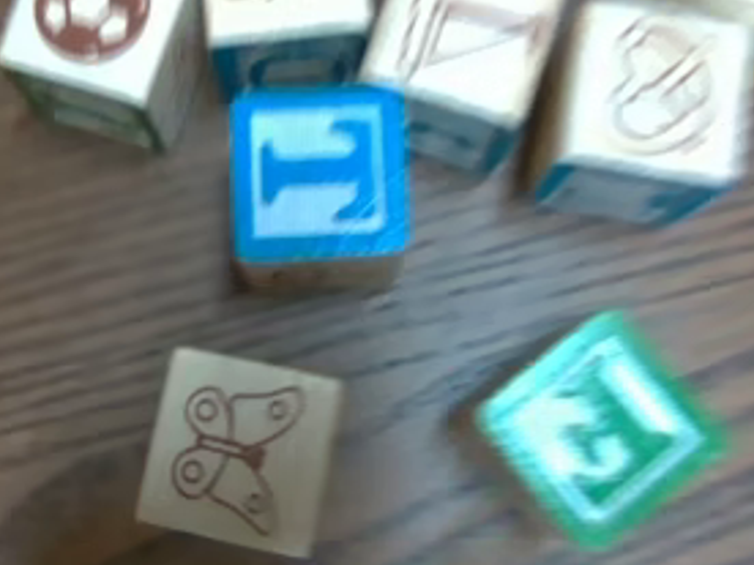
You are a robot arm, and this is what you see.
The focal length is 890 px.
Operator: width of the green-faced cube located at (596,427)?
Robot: 31 mm
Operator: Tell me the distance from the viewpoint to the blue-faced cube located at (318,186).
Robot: 153 mm
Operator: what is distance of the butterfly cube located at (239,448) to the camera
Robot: 149 mm
